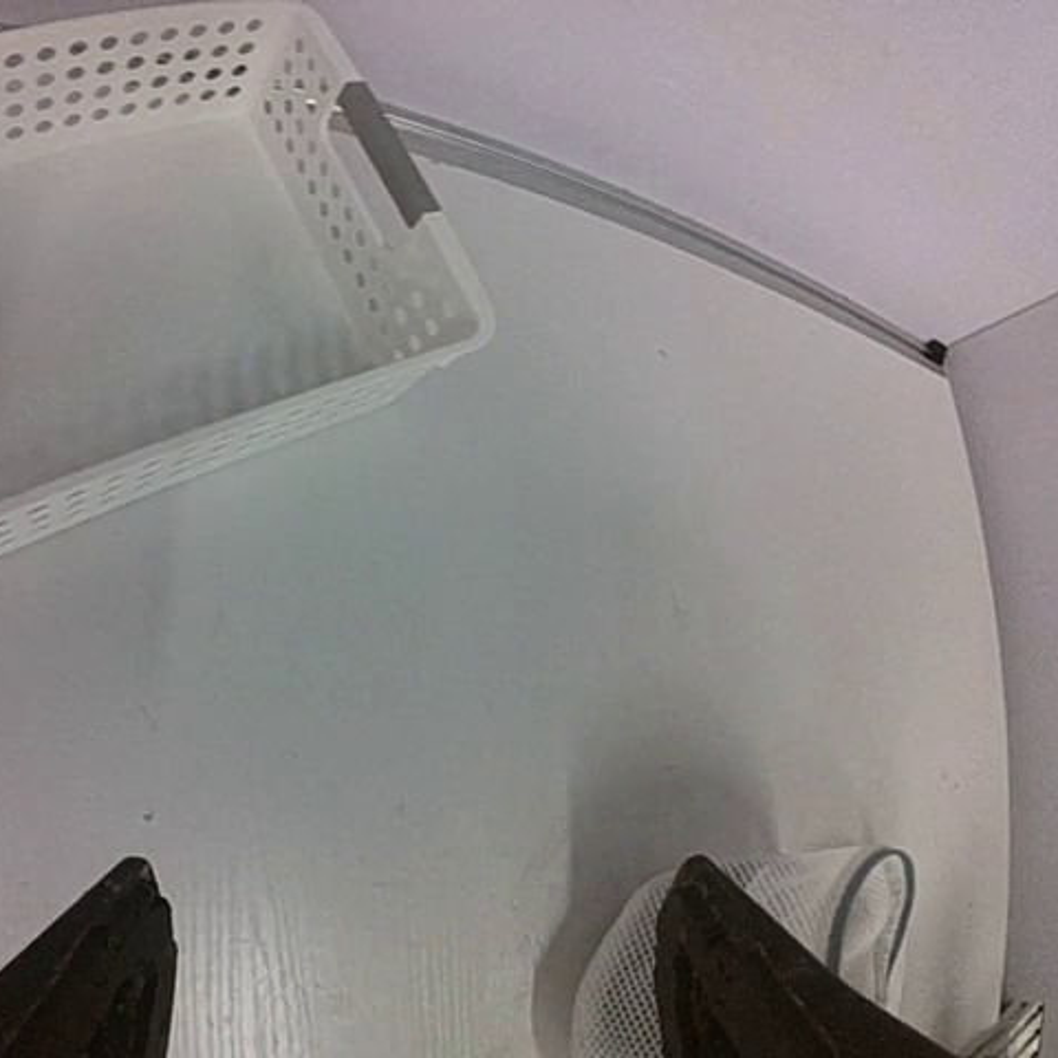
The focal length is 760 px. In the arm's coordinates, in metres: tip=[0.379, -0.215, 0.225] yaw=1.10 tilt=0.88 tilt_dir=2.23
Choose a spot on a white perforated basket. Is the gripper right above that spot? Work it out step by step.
White perforated basket: pixel (69, 265)
Spot straight below the gripper: (178, 804)
Offset right in the image ≈ -0.077 m
Offset up in the image ≈ 0.233 m
Image right, in the arm's axes = (cos(yaw), sin(yaw)) = (cos(1.10), sin(1.10)) = (0.454, 0.891)
Image up, in the arm's axes = (-sin(yaw), cos(yaw)) = (-0.891, 0.454)
Move = offset right × image right + offset up × image up = -0.077 × (0.454, 0.891) + 0.233 × (-0.891, 0.454) = (-0.243, 0.037) m
Goal = tip + move = (0.379, -0.215) + (-0.243, 0.037) = (0.136, -0.178) m
Length of the move = √((-0.243)² + 0.037²) = 0.246 m
Lined up (within 0.02 m)? 0.246 ≥ 0.02, so no
